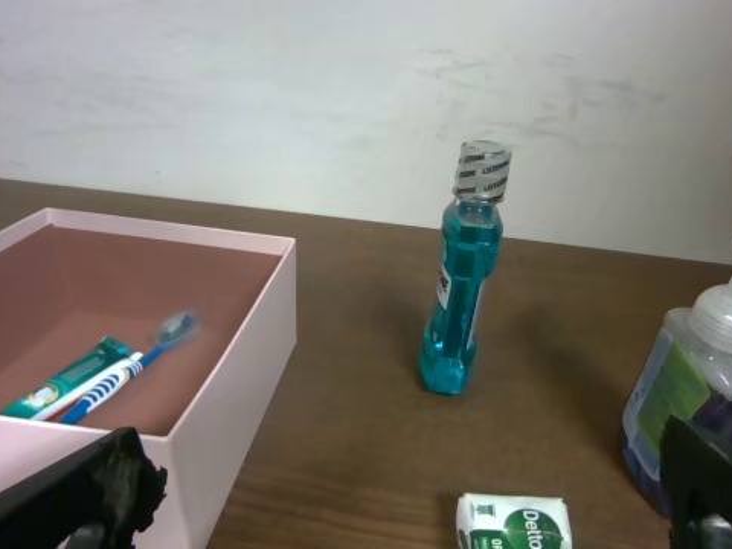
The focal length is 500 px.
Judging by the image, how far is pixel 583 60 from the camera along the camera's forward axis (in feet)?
1.684

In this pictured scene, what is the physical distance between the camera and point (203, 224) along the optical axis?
1.945 feet

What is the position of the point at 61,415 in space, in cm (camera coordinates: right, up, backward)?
(-18.6, -8.7, -30.8)

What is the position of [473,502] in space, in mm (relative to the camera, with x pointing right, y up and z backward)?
(55, -116, -249)

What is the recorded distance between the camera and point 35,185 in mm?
661

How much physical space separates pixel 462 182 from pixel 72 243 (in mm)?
298

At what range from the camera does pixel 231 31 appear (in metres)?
0.548

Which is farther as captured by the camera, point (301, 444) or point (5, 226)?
point (5, 226)

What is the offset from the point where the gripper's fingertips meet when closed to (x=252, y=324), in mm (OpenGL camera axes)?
(-67, 6, -187)

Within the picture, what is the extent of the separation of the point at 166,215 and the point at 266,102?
0.182 m

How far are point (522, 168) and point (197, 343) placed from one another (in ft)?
1.336

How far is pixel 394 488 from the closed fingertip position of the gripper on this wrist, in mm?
213

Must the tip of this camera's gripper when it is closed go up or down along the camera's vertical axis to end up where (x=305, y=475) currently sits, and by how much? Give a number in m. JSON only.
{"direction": "down", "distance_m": 0.084}

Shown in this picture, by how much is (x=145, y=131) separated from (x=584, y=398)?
572 millimetres

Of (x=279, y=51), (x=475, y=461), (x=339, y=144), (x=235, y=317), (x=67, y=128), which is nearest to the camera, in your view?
(x=475, y=461)

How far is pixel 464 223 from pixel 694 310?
137 millimetres

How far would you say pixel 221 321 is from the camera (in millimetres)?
404

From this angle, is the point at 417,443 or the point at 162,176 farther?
the point at 162,176

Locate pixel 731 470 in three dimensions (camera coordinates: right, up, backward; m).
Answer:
(0.053, -0.028, -0.069)

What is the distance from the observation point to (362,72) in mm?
550

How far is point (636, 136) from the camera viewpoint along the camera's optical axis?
0.541m

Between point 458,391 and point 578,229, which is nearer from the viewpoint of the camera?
point 458,391

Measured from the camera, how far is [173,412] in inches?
12.94

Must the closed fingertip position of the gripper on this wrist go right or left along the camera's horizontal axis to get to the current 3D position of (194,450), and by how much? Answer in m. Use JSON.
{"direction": "left", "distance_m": 0.079}

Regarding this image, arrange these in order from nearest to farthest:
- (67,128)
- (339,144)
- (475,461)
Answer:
(475,461), (339,144), (67,128)

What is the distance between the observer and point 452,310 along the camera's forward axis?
328mm
